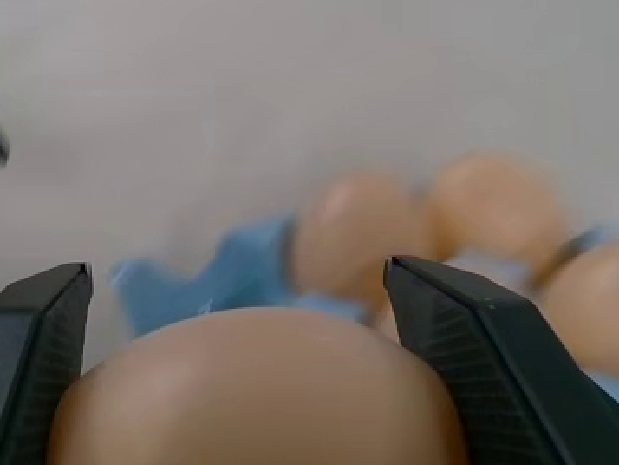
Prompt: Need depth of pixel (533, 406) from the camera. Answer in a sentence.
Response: The estimated depth of pixel (533, 406) from the camera is 6.6 cm.

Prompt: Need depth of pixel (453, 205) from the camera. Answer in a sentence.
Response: The estimated depth of pixel (453, 205) from the camera is 22.4 cm.

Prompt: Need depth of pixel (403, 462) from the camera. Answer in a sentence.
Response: The estimated depth of pixel (403, 462) from the camera is 7.0 cm.

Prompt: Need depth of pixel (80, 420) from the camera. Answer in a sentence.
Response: The estimated depth of pixel (80, 420) from the camera is 6.9 cm.

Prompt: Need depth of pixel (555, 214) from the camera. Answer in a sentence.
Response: The estimated depth of pixel (555, 214) from the camera is 22.2 cm.

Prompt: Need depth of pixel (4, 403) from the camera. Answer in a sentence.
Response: The estimated depth of pixel (4, 403) from the camera is 6.1 cm.

